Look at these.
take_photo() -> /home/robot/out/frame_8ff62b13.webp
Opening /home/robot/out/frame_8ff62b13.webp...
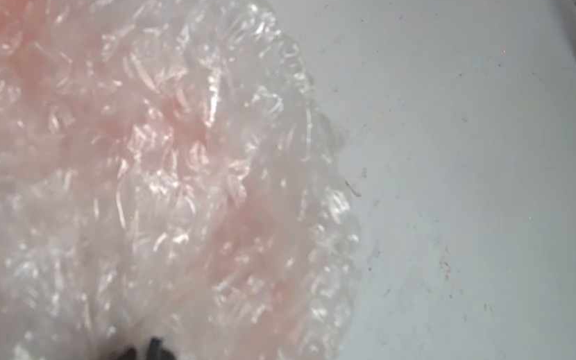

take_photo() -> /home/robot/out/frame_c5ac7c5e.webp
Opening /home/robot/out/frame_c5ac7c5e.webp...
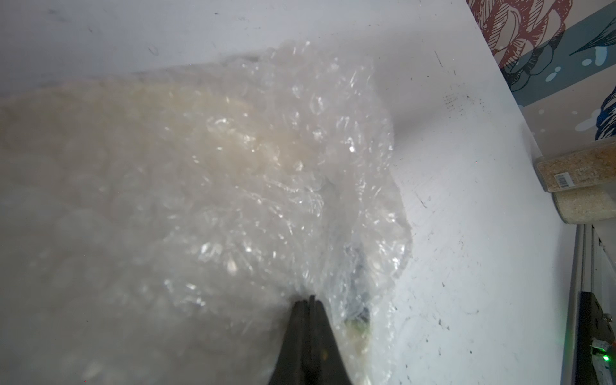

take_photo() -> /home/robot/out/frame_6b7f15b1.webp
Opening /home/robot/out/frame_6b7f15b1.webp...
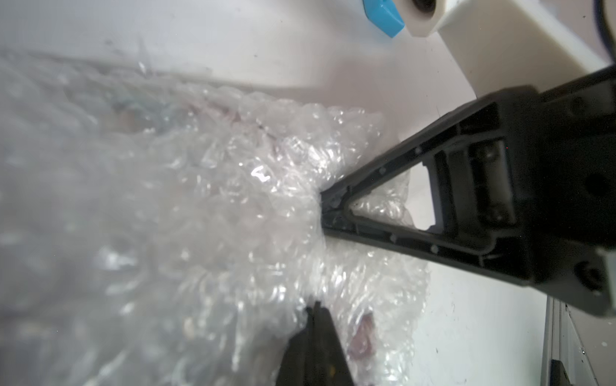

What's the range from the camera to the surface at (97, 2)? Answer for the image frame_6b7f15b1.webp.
9.1 centimeters

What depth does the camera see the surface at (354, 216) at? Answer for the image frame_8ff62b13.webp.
18.4 centimeters

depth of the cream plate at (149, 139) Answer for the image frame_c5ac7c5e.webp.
7.8 centimeters

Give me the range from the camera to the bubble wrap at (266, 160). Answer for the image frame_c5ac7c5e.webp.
9.4 centimeters

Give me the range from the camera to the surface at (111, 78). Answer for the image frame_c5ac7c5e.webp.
8.4 centimeters

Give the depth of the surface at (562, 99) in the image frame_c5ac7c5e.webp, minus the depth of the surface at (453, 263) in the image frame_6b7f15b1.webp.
30.4 centimeters

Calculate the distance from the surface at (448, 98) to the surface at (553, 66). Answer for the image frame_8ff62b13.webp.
16.1 centimeters

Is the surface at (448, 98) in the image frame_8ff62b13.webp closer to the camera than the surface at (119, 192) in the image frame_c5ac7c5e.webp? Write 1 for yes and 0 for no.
0

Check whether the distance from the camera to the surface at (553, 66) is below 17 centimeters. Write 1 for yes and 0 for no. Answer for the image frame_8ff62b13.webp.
0

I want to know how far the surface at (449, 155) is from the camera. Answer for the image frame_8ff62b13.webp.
24.5 centimeters

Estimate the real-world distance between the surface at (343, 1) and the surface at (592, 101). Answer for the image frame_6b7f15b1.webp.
20.1 centimeters

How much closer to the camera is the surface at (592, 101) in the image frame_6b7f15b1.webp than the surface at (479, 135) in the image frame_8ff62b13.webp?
20.2 centimeters

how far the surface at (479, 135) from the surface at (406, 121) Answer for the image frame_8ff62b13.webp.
6.2 centimeters

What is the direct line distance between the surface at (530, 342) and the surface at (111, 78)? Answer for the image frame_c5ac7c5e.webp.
35.9 centimeters

